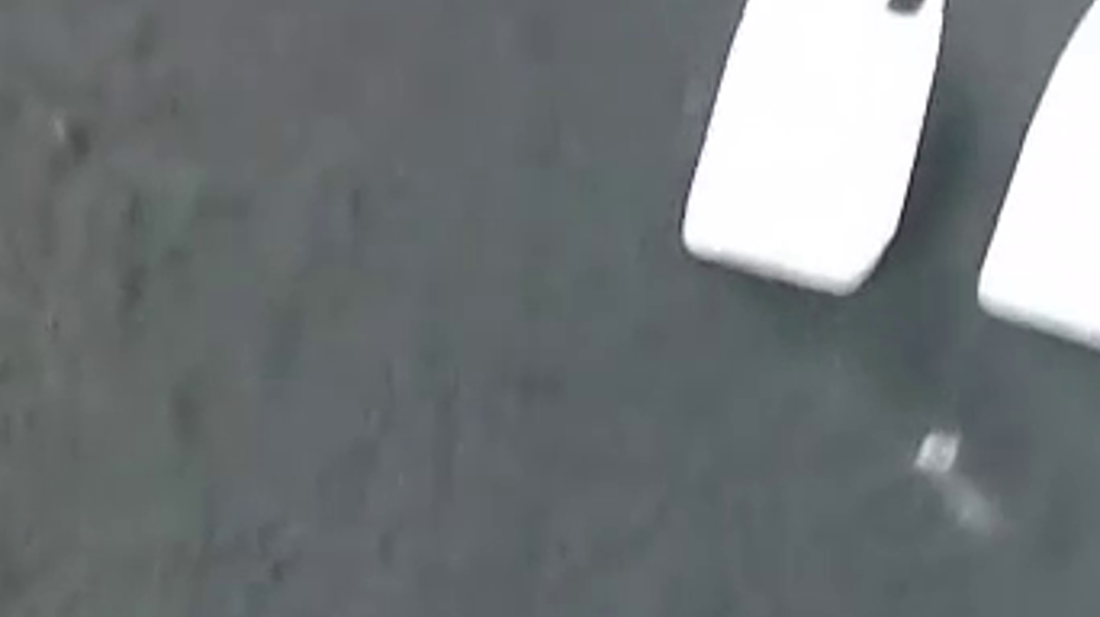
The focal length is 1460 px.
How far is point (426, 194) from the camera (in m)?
0.231
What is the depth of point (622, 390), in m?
0.219
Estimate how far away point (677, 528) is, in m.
0.211
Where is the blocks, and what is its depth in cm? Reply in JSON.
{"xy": [815, 114], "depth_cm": 22.7}
